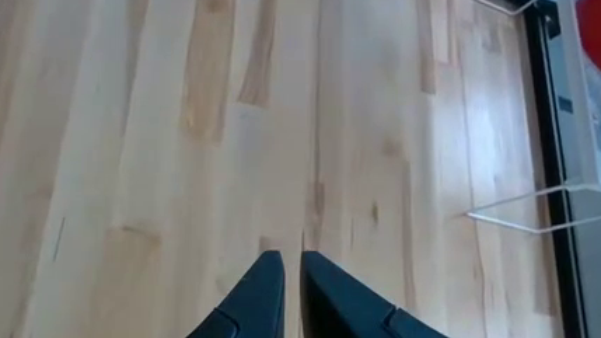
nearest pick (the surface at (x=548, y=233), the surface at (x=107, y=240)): the surface at (x=107, y=240)
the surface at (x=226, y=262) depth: 15 inches
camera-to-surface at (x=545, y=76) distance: 27 inches
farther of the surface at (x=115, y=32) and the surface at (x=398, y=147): the surface at (x=398, y=147)
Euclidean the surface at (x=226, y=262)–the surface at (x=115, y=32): 9 inches
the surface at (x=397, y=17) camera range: 23 inches
